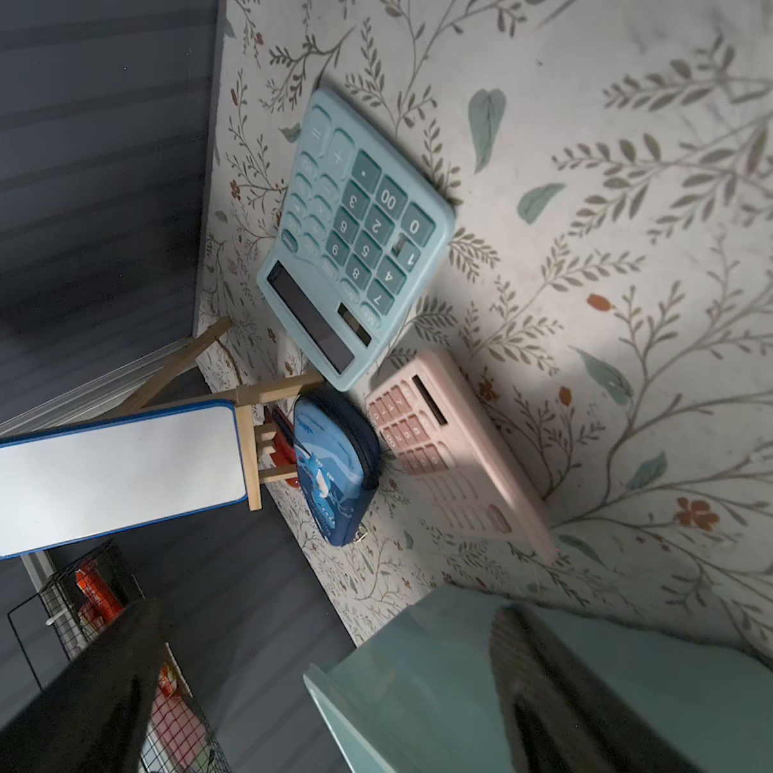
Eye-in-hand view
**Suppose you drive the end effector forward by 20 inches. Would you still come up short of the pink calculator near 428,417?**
No.

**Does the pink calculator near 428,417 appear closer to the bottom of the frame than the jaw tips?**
No.

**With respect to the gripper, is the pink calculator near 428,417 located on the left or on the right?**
Right, as far as I can tell.

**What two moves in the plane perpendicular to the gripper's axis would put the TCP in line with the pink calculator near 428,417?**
To center the pink calculator near 428,417 on the tool axis, the gripper moves 2.4 inches to the right and 2.2 inches down.

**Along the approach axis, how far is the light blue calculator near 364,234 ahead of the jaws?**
Around 8.2 inches to go.

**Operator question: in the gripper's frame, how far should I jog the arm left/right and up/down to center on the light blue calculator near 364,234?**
Move the gripper 0.7 inches to the right and 1.7 inches up.

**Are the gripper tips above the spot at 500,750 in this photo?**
Yes.

